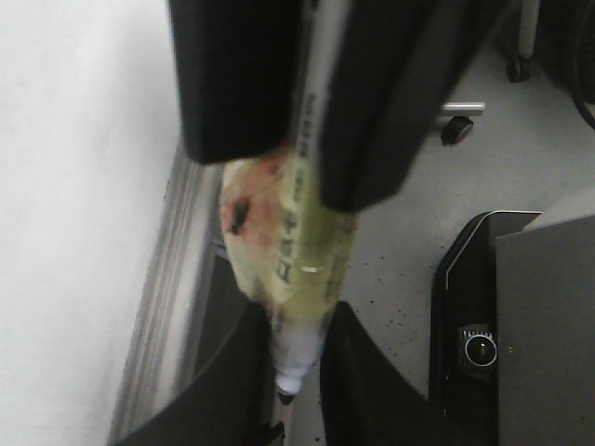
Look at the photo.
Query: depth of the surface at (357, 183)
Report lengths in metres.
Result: 0.063 m
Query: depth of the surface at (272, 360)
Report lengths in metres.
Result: 0.108 m
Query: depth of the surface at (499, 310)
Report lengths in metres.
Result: 0.750 m
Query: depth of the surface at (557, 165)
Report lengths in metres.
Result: 1.068 m
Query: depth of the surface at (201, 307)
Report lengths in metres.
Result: 0.177 m
